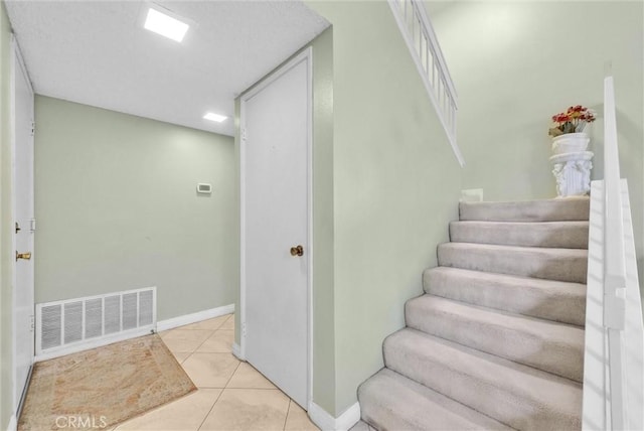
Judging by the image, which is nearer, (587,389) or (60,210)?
(587,389)

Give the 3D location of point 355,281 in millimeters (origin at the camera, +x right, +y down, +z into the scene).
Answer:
(193, 378, 1580)

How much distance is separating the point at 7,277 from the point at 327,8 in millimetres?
2079

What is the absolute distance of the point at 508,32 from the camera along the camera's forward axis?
3342 millimetres

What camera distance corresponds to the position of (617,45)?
8.77 feet

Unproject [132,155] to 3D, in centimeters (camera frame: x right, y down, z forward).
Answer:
(-176, -56, 256)

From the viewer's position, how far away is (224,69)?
1.87 meters

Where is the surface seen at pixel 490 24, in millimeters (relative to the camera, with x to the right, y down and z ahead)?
(2124, -2403, 3475)

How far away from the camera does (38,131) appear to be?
2.13 metres

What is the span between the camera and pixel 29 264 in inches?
79.3

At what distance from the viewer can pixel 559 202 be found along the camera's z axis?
215 cm

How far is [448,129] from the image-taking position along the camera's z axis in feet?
8.61

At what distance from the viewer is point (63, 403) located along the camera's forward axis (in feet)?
5.47

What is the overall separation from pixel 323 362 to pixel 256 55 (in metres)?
1.86

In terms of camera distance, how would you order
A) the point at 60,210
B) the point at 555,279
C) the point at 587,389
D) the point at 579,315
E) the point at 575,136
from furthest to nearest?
the point at 575,136
the point at 60,210
the point at 555,279
the point at 579,315
the point at 587,389

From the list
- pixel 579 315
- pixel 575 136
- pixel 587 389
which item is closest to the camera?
pixel 587 389

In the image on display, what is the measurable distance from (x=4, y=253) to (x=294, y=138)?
4.98ft

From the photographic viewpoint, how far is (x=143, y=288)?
2.62 m

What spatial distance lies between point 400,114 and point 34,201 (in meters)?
2.83

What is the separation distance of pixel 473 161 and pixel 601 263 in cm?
277

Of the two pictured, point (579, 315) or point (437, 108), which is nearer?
point (579, 315)

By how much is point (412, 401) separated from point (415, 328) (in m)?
0.52

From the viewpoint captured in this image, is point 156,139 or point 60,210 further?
point 156,139
